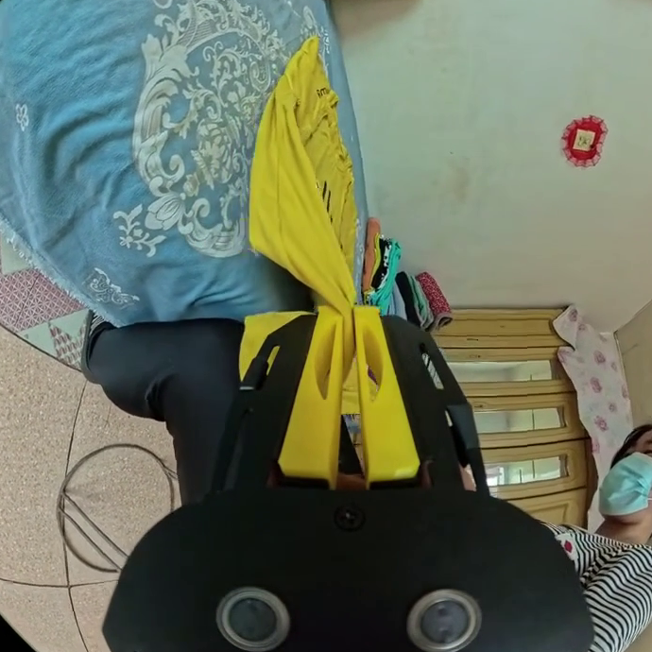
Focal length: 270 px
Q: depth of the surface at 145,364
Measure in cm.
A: 32.7 cm
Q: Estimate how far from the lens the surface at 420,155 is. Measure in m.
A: 1.029 m
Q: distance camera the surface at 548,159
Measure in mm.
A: 826 mm
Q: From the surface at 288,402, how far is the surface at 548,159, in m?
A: 1.537 m
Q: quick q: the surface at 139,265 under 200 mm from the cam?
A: no
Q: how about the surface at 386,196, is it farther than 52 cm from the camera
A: yes
